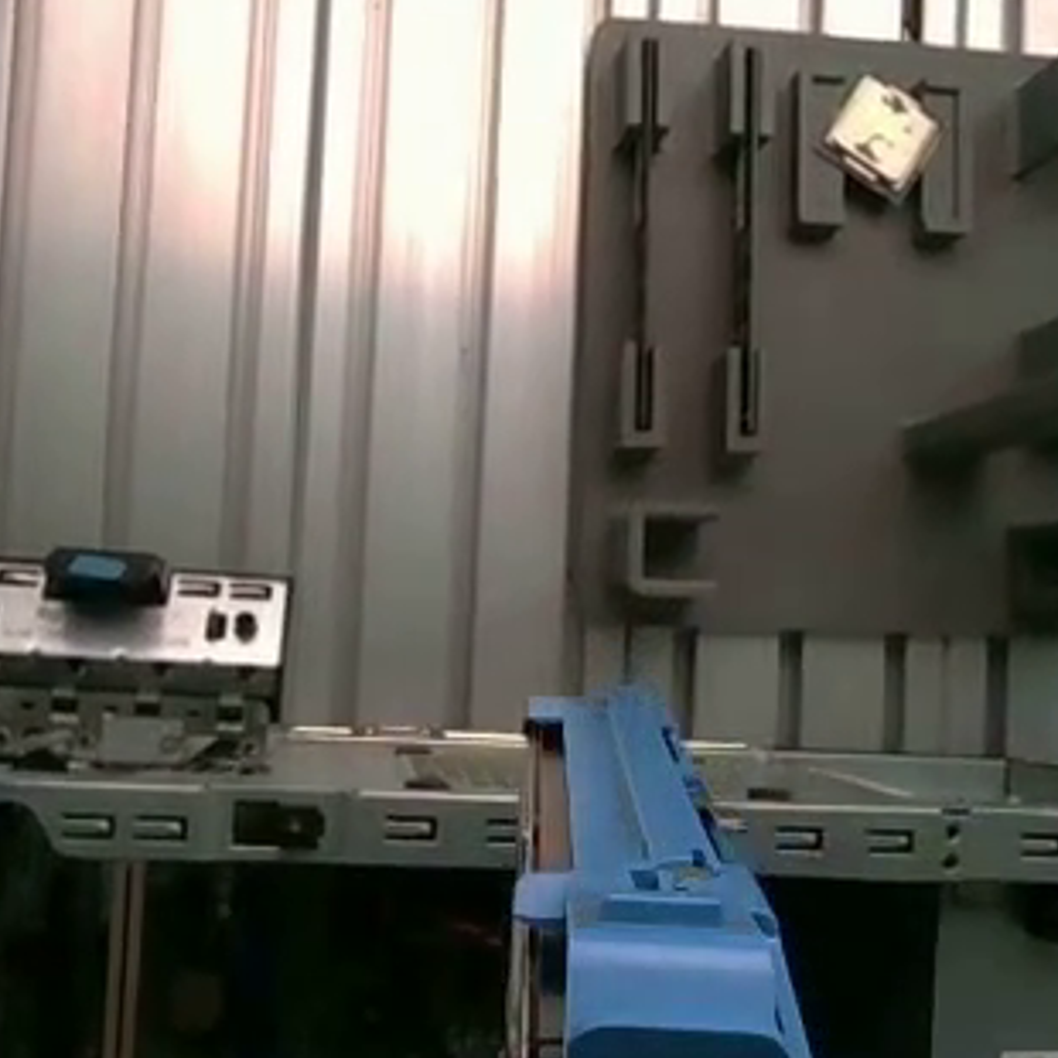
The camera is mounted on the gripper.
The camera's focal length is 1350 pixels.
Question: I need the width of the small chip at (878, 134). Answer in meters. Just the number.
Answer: 0.036

